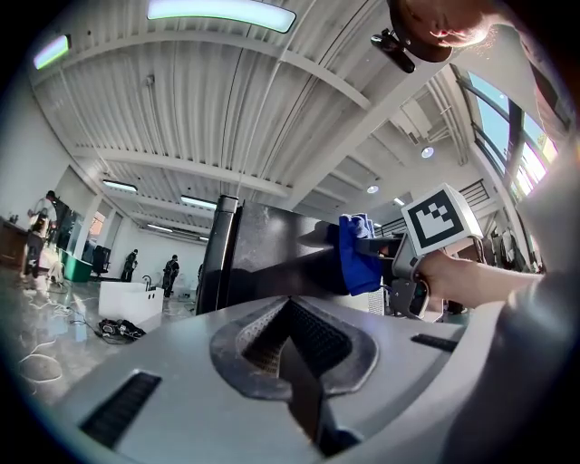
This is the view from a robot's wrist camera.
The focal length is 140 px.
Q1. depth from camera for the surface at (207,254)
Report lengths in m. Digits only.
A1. 0.17

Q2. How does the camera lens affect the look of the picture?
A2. Wide fisheye distortion with dark corners

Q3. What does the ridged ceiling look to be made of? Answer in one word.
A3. Metal

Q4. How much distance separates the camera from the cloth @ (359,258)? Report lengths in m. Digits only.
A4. 0.23

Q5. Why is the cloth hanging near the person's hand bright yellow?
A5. The cloth isn't yellow; it is blue.

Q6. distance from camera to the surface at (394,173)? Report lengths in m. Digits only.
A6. 3.03

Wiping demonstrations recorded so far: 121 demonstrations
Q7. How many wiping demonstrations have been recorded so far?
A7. So far, 121 demonstrations have been recorded.

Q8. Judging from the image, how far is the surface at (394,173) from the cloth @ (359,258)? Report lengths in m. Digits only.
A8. 4.25

